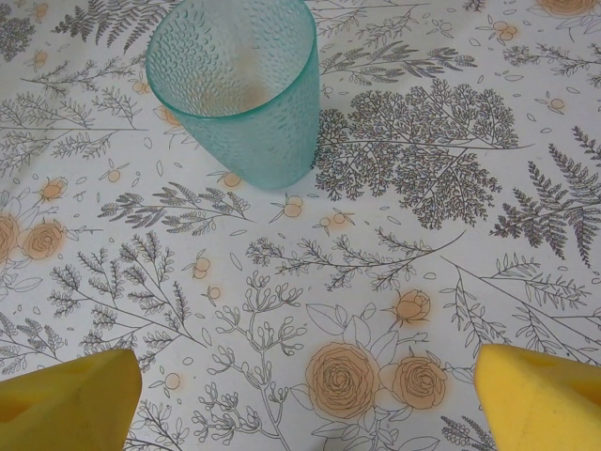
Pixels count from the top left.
How much distance separates the camera from the teal cup @ (x=239, y=85)?
[A] 42.4 cm
[B] 11.5 cm
[C] 22.1 cm
[D] 6.0 cm
Answer: C
Guess how far the surface at (x=84, y=32) is from the lens.
[A] 18.7 cm
[B] 31.5 cm
[C] 53.2 cm
[D] 11.0 cm
Answer: B
Which one is less deep in the scene, the surface at (x=529, y=190) or the surface at (x=358, y=57)?
[A] the surface at (x=529, y=190)
[B] the surface at (x=358, y=57)
Answer: A
How far does the camera sit from the surface at (x=457, y=108)?
[A] 13.7 cm
[B] 24.2 cm
[C] 43.0 cm
Answer: B
I'd like the distance from the camera to the surface at (x=470, y=209).
[A] 6.8 cm
[B] 14.8 cm
[C] 22.0 cm
[D] 10.0 cm
Answer: C
Check whether the distance from the camera to the surface at (x=180, y=371) is below 15 cm.
[A] No
[B] Yes
Answer: A
Kindly provide the distance between the teal cup @ (x=239, y=85) and the surface at (x=457, y=108).
[A] 14.3 cm
[B] 7.4 cm
[C] 3.8 cm
[D] 27.6 cm
Answer: A
